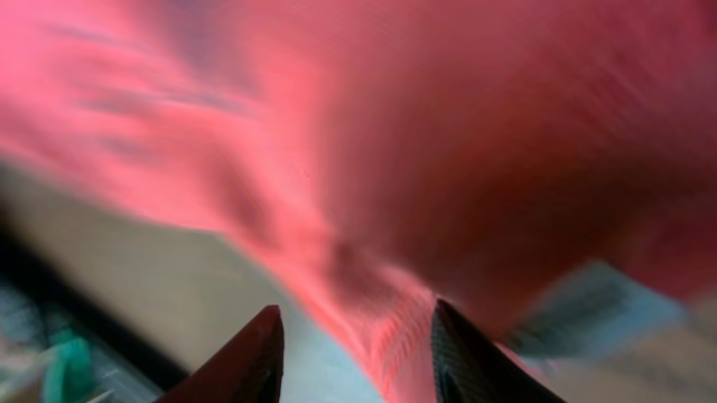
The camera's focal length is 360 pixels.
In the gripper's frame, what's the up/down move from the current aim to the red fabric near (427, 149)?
up by 0.039 m
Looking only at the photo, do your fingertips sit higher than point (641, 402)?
yes
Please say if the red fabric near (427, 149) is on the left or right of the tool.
right
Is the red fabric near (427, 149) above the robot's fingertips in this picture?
yes
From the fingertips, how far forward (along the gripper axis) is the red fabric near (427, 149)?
about 0.035 m
